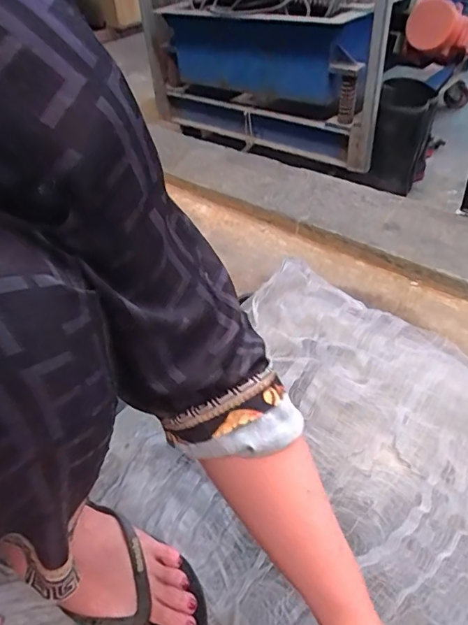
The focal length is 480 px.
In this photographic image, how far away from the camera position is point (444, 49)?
1.384m

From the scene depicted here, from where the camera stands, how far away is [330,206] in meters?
1.137

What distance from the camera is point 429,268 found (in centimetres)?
92.7

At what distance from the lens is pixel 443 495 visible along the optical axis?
488 millimetres

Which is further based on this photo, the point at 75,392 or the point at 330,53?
the point at 330,53

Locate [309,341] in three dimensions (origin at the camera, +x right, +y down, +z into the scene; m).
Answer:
(0.101, 0.039, 0.638)

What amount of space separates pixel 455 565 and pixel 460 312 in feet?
1.859

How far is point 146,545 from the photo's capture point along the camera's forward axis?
1.471 feet

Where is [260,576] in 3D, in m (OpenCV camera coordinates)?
(0.025, 0.247, 0.450)

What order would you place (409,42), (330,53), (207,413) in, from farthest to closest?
1. (409,42)
2. (330,53)
3. (207,413)

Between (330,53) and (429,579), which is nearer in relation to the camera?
(429,579)

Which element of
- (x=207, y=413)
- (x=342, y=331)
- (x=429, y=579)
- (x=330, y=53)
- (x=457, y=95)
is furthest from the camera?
(x=457, y=95)

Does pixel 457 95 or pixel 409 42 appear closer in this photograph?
pixel 409 42

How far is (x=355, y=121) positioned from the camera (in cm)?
133.4

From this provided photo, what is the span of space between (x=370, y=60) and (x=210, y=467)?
1.244 m

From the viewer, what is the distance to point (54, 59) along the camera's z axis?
172mm

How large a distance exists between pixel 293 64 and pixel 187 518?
1257 mm

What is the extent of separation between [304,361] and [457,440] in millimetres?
187

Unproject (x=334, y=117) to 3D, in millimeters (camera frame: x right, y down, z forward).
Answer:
(282, -547, 1350)

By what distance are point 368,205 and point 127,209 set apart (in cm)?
97.4

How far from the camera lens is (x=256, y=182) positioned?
124.1 centimetres

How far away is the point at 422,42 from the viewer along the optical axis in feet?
4.487

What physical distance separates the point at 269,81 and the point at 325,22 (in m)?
0.245
